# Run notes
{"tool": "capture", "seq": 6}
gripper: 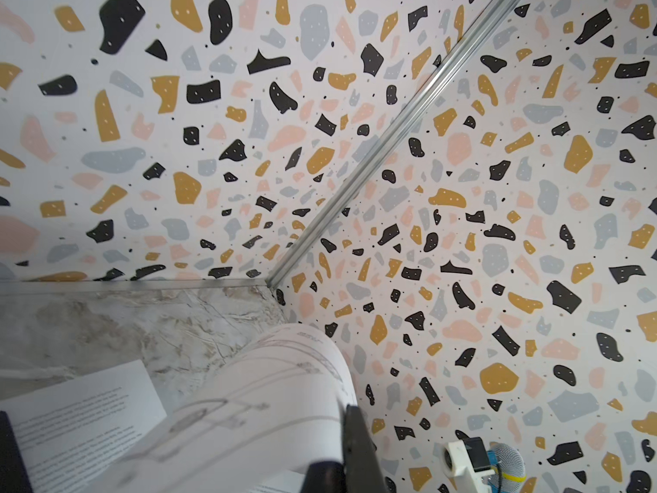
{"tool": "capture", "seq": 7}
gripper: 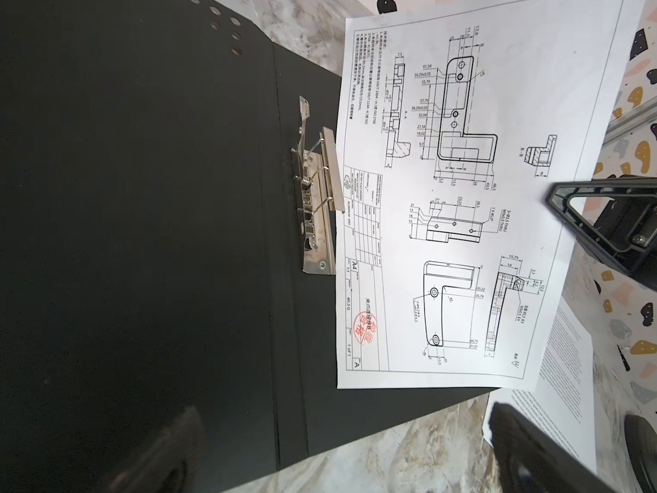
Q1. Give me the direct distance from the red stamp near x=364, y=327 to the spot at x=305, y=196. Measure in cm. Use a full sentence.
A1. As the crow flies, the red stamp near x=364, y=327 to the spot at x=305, y=196 is 10.3cm.

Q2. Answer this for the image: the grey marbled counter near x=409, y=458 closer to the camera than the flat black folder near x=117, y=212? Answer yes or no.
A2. No

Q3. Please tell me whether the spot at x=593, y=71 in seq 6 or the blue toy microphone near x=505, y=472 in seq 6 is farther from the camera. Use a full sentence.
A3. Of the two, the spot at x=593, y=71 in seq 6 and the blue toy microphone near x=505, y=472 in seq 6, the farther is the spot at x=593, y=71 in seq 6.

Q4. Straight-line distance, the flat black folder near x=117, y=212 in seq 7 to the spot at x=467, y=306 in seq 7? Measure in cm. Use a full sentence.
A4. The estimated distance from the spot at x=467, y=306 in seq 7 to the flat black folder near x=117, y=212 in seq 7 is 24.6cm.

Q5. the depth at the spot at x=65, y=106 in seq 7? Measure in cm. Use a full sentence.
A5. The spot at x=65, y=106 in seq 7 sits 15.9cm from the camera.

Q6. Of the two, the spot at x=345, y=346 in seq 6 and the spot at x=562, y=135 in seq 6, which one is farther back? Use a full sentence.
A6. Between the spot at x=345, y=346 in seq 6 and the spot at x=562, y=135 in seq 6, the object deeper in the scene is the spot at x=345, y=346 in seq 6.

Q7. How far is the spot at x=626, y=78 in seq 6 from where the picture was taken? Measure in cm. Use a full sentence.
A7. The spot at x=626, y=78 in seq 6 sits 47.9cm from the camera.

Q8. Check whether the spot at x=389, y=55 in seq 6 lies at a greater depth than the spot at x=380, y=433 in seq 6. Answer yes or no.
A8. No

